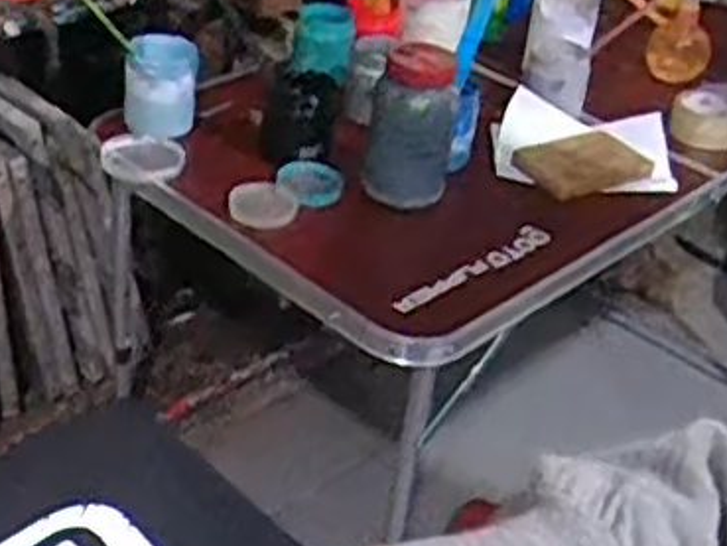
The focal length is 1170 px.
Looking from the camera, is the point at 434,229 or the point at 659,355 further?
the point at 659,355

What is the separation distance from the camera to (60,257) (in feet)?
5.218

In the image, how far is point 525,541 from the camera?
0.288 m

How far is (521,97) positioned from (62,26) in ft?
1.973

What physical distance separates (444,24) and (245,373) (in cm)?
69.5

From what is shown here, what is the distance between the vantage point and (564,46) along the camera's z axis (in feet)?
5.013

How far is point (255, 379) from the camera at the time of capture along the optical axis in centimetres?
195.8

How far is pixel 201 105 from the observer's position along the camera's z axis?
1378mm

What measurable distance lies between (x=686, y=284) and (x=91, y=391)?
4.447 feet

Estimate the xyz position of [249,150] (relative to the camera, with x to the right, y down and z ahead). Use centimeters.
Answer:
(-13.0, -13.9, 132.4)

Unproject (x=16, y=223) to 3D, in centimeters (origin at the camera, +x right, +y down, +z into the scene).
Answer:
(-46.3, -6.6, 154.0)

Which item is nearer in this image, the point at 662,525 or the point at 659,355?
the point at 662,525

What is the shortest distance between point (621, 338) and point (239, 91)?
101.1 cm

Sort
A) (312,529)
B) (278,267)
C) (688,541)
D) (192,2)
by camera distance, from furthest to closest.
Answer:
(312,529) > (192,2) > (278,267) > (688,541)

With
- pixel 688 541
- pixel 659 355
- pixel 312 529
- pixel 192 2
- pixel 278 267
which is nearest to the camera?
pixel 688 541

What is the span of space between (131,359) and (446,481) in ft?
1.905

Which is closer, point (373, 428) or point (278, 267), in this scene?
point (278, 267)

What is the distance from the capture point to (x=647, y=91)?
1.716 m

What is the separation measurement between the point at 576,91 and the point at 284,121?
44.6 cm

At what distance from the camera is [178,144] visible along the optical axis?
1349 millimetres

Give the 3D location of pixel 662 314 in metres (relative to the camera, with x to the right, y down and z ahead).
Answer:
(0.551, 0.076, 2.189)

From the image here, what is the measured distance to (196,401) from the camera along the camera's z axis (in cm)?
195.0

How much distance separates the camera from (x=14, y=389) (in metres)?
1.645
